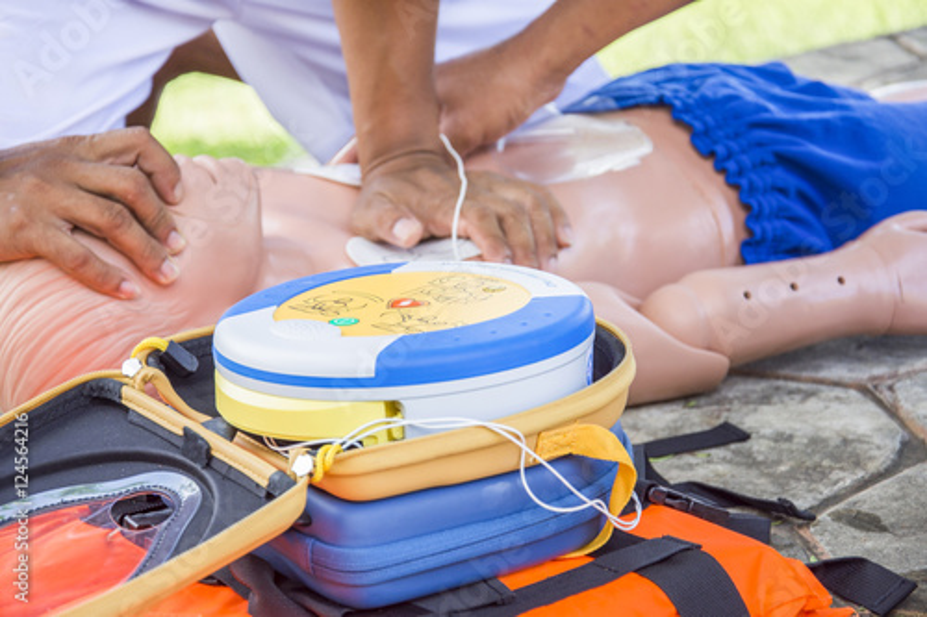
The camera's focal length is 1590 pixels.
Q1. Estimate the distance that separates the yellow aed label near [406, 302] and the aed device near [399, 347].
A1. ~6.6 cm

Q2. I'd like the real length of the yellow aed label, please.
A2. ~13.8 cm

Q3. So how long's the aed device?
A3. ~19.1 cm

